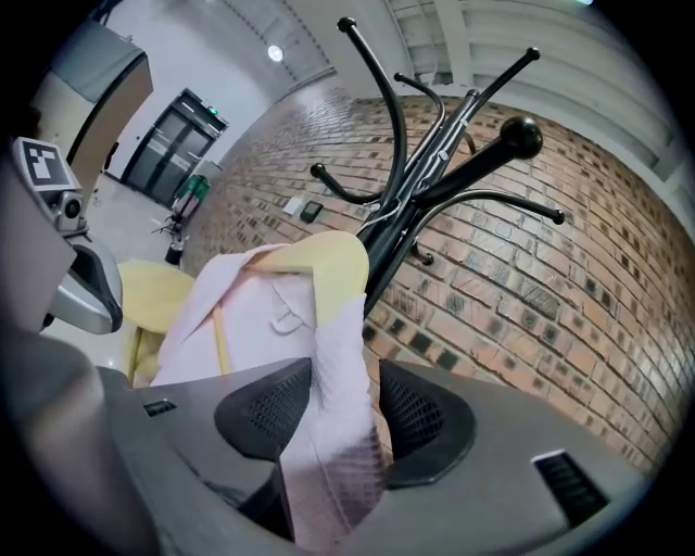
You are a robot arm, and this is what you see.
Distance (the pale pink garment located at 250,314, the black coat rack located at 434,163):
24.0 cm
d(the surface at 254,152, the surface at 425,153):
262.7 cm
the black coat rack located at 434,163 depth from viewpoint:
14.3 cm
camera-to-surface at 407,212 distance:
14.3 cm
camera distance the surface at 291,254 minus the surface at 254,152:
-165.4 cm
